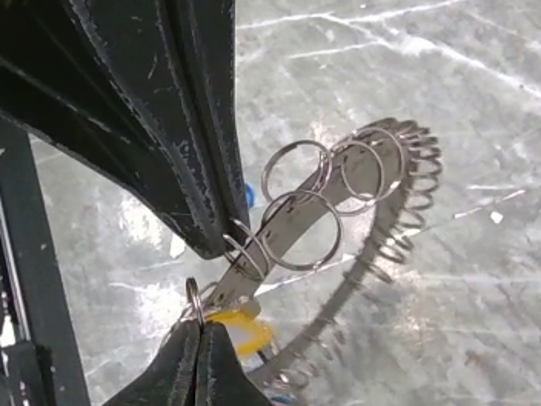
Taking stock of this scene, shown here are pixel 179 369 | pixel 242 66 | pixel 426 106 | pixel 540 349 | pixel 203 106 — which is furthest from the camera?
pixel 242 66

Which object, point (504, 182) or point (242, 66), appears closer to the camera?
point (504, 182)

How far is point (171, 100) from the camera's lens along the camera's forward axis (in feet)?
0.41

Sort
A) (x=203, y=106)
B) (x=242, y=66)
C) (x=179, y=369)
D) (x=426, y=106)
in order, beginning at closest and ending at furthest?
(x=179, y=369) → (x=203, y=106) → (x=426, y=106) → (x=242, y=66)

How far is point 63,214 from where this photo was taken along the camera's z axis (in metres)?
0.39

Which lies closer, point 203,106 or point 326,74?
point 203,106

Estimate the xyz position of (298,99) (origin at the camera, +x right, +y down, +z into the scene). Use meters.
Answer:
(0.017, -0.065, 0.394)

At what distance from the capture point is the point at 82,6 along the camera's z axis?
9.9 cm

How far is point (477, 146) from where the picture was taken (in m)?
0.36

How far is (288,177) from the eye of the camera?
37.5 centimetres

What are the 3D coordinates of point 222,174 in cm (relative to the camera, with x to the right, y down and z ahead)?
(-1.2, -0.7, 14.7)

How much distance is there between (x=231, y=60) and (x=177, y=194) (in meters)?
0.04

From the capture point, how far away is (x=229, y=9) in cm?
12.8

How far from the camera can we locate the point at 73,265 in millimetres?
376

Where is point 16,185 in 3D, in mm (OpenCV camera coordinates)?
(-176, -13, 408)

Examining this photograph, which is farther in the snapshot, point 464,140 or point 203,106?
point 464,140

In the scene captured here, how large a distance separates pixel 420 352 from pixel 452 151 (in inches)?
4.70

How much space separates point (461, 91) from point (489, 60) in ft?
0.09

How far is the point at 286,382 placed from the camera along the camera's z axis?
1.070ft

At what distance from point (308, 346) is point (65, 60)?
236 mm

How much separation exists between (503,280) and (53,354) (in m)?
0.27

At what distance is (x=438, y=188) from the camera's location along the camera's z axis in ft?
1.17

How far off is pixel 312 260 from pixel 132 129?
0.730 ft
